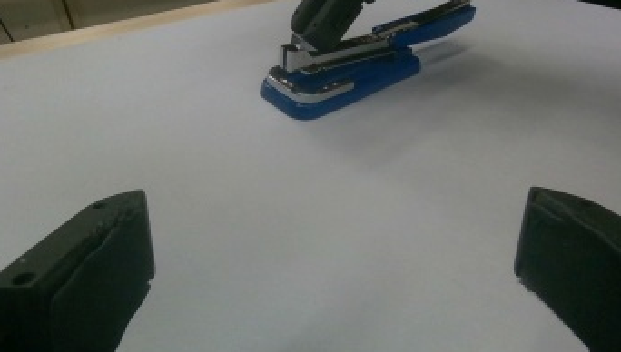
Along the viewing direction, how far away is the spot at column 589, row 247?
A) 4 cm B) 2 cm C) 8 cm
C
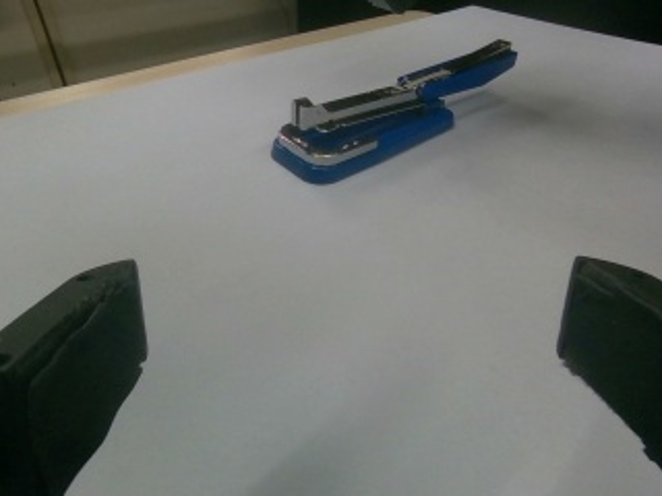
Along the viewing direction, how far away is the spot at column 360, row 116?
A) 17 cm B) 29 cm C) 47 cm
B
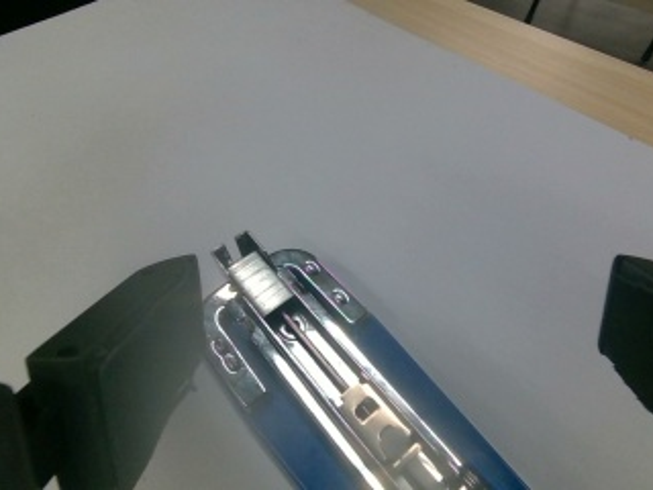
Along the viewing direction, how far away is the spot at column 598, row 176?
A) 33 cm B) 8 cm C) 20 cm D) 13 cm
C
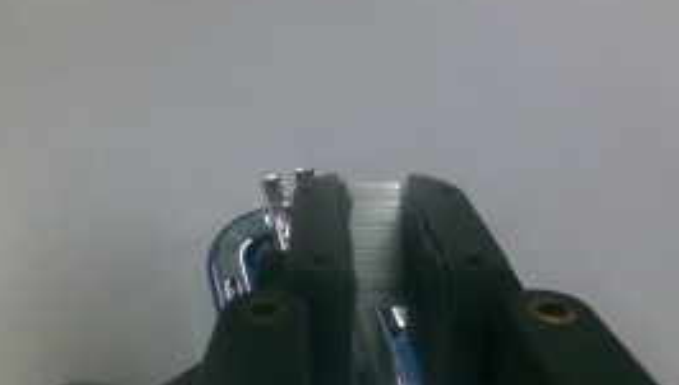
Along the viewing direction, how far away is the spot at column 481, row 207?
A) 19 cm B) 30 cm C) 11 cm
A
